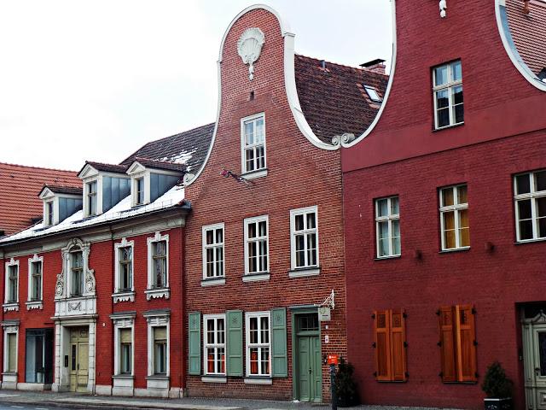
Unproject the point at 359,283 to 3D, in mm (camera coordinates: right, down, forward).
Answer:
(2430, 2191, 26078)

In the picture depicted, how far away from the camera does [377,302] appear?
25.5 metres

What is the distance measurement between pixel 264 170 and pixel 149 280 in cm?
728

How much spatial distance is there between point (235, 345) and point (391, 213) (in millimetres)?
7791

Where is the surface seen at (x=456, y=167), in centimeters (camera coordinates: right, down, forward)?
(468, -94, 2364)

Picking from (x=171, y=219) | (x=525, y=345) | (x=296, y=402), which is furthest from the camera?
(x=171, y=219)

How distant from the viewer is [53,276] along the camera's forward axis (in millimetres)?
39469

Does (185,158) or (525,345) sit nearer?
(525,345)

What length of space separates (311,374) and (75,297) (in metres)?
13.9

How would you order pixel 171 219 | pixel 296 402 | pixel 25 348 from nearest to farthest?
pixel 296 402 → pixel 171 219 → pixel 25 348

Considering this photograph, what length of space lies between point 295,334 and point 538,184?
949 cm

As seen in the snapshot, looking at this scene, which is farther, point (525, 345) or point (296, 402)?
point (296, 402)

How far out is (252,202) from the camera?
30.1 m

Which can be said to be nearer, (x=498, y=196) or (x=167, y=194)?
(x=498, y=196)

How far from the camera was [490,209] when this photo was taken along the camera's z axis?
2273 cm

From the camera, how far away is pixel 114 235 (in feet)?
118

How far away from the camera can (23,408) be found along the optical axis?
31078mm

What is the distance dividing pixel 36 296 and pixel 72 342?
3450mm

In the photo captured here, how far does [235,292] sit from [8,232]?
18724 millimetres

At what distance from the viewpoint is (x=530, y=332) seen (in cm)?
2203

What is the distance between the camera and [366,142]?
26141mm

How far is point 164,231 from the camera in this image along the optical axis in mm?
33562

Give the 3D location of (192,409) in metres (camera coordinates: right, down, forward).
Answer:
(-2.33, 5.91, 26.89)
